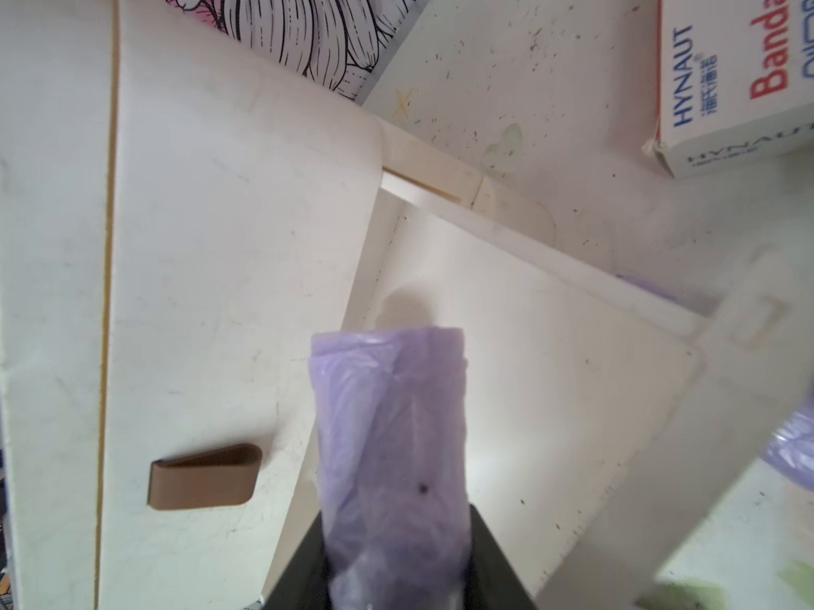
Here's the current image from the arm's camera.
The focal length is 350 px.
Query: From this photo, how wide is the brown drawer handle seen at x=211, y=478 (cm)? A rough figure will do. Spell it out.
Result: two centimetres
